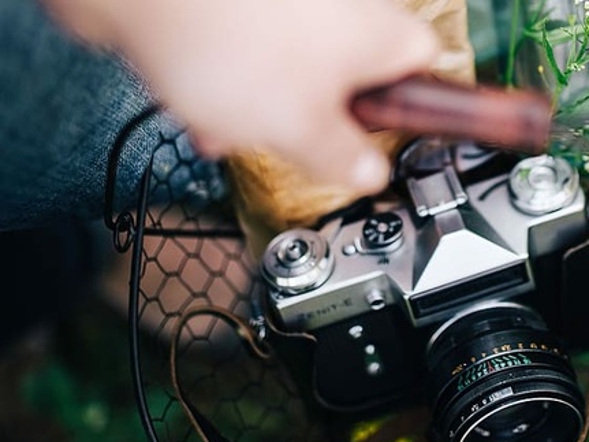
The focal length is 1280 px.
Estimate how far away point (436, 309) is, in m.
0.50
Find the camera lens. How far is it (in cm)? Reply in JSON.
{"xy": [500, 393], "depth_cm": 46.4}
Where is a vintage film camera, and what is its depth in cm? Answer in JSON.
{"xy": [454, 301], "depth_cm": 50.5}
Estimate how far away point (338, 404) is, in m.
0.53
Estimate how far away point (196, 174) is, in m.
0.57
